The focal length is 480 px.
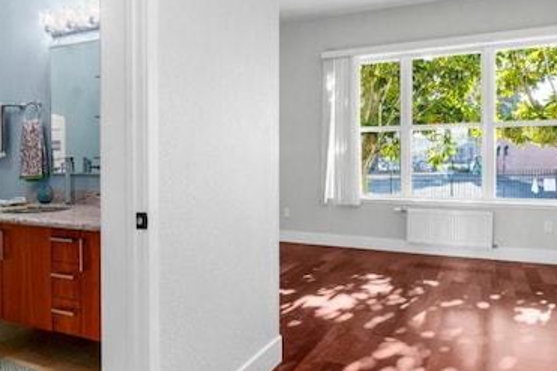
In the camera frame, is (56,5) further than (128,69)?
Yes

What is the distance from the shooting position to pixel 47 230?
93.8 inches

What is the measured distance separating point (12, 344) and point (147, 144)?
2.04 m

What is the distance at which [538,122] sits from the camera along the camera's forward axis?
5130mm

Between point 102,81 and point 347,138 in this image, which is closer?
point 102,81

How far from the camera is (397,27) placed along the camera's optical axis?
558cm

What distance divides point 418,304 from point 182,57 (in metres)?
2.78

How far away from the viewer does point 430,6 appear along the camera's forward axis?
17.8ft

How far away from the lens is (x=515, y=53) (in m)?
5.18

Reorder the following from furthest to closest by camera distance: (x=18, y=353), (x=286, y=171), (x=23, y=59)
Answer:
(x=286, y=171) > (x=23, y=59) > (x=18, y=353)

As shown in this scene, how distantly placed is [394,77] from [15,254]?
4.57 m

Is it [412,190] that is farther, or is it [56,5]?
[412,190]

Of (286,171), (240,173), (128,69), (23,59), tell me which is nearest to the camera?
(128,69)

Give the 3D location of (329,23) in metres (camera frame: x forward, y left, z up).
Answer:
(5.94, -0.63, 2.02)

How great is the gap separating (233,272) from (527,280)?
3.39 meters

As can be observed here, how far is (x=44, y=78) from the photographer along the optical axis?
3.16 metres

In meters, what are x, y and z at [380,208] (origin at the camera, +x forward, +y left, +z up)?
(5.81, -1.20, -0.26)

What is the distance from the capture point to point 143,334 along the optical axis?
160 centimetres

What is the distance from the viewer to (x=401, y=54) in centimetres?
561

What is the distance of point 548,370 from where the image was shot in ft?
8.66

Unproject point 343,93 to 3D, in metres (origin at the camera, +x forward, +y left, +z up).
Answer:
(5.83, -0.77, 1.12)

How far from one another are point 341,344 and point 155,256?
5.49 feet

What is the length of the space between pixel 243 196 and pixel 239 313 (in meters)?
0.53
